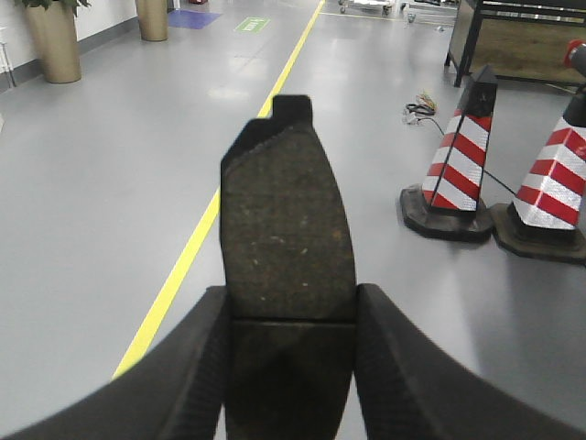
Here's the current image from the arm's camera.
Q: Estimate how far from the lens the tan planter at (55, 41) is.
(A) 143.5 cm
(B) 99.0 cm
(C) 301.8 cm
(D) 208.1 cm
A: C
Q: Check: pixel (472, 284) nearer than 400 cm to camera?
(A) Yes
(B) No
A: A
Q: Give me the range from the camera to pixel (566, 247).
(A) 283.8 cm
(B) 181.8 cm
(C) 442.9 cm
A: B
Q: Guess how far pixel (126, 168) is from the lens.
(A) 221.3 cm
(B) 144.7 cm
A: A
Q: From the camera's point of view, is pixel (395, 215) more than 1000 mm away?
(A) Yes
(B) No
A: A
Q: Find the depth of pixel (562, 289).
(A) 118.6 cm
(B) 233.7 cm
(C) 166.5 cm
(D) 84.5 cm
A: C
